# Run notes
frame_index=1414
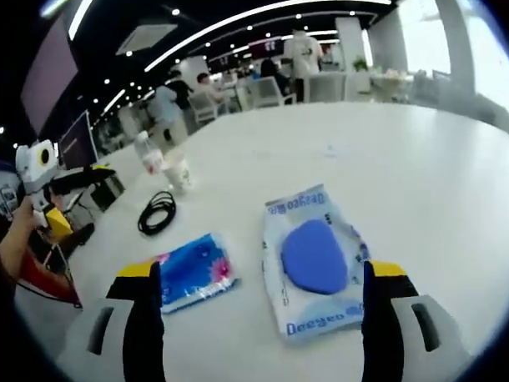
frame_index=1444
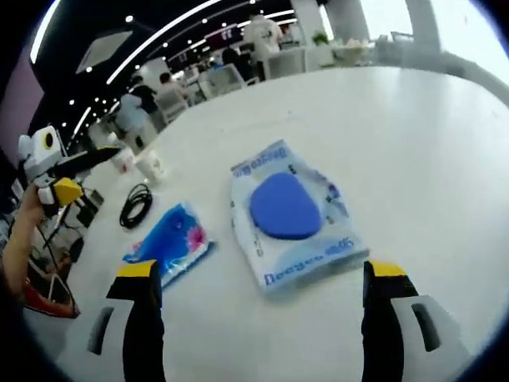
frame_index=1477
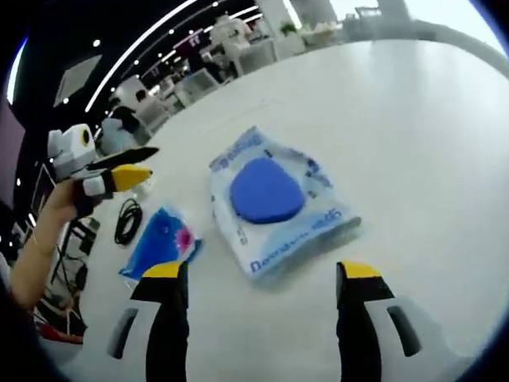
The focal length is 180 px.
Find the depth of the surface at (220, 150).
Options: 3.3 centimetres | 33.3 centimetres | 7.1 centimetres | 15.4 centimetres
33.3 centimetres
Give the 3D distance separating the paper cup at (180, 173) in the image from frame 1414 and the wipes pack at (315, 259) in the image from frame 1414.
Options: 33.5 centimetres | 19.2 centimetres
33.5 centimetres
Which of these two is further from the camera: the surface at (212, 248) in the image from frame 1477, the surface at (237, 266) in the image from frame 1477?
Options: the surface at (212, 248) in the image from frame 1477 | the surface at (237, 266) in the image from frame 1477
the surface at (212, 248) in the image from frame 1477
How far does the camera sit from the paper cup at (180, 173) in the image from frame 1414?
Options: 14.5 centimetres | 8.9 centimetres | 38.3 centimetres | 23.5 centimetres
38.3 centimetres
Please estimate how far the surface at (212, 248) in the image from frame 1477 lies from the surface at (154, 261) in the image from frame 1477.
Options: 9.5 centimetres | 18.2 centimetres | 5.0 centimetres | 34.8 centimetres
9.5 centimetres
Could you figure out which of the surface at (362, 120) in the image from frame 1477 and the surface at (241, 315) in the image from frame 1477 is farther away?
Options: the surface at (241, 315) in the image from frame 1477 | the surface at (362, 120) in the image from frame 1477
the surface at (362, 120) in the image from frame 1477
